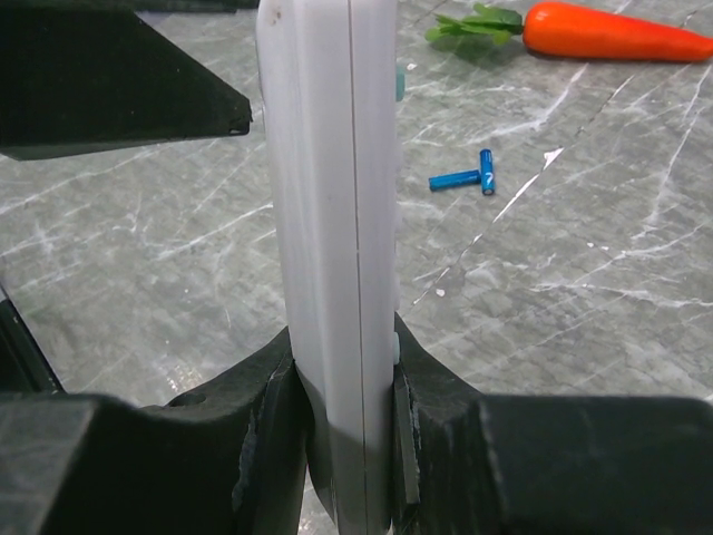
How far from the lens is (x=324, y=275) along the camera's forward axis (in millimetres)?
73

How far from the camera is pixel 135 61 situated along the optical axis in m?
0.139

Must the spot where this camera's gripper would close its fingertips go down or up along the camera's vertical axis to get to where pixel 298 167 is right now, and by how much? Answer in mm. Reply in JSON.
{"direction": "up", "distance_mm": 34}

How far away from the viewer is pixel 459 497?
0.041m

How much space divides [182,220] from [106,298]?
0.303 feet

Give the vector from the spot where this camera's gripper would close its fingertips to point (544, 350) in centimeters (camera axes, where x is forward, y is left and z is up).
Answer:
(15.4, -13.0, -4.1)

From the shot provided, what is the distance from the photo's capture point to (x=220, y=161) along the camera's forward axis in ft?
1.408

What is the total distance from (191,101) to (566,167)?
1.061ft

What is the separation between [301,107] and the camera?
0.062 meters

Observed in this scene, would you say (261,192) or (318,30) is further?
(261,192)

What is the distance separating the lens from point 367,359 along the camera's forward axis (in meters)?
0.081

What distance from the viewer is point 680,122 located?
376 mm

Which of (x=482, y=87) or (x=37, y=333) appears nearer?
(x=37, y=333)

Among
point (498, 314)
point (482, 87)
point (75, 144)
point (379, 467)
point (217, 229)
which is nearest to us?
point (379, 467)

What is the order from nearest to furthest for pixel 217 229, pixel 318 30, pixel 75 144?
pixel 318 30
pixel 75 144
pixel 217 229

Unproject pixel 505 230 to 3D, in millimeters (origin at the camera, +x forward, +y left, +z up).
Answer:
(350, -112, 28)

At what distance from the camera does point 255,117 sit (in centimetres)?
45.0

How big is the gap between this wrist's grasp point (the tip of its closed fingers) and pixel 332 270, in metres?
0.079

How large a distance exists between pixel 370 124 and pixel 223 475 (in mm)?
51

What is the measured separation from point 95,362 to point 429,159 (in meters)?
0.326

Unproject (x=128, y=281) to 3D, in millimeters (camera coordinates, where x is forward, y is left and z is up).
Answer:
(378, 205, -14)

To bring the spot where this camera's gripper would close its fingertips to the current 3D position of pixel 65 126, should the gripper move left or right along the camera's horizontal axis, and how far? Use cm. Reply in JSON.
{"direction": "left", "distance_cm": 8.8}

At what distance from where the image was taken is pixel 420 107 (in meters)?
0.425

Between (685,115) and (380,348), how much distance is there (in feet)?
1.419

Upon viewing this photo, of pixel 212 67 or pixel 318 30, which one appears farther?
pixel 212 67

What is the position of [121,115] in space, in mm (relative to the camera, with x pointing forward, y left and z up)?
(138, 77, 48)

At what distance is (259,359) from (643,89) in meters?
0.449
